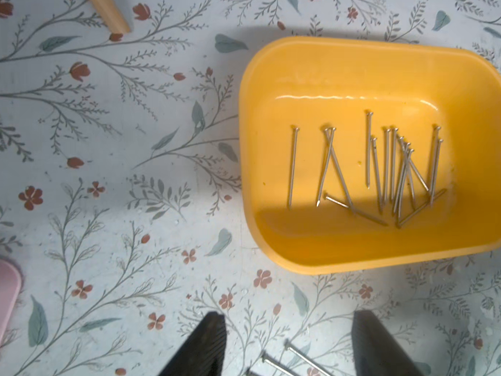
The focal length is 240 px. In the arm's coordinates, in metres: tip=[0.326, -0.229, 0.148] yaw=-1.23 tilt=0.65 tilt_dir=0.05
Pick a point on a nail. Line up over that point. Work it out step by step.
Nail: at (290, 347)
Spot straight below the gripper: (255, 266)
Gap right in the image ≈ 0.032 m
Gap up in the image ≈ -0.068 m
Image right, in the arm's axes = (cos(yaw), sin(yaw)) = (cos(-1.23), sin(-1.23)) = (0.334, -0.942)
Image up, in the arm's axes = (-sin(yaw), cos(yaw)) = (0.942, 0.334)
Move = gap right × image right + gap up × image up = 0.032 × (0.334, -0.942) + (-0.068) × (0.942, 0.334) = (-0.053, -0.053) m
Goal = tip + move = (0.326, -0.229) + (-0.053, -0.053) = (0.273, -0.282) m
Length of the move = √((-0.053)² + (-0.053)²) = 0.075 m
Lined up already (within 0.02 m)? 0.075 ≥ 0.02, so no
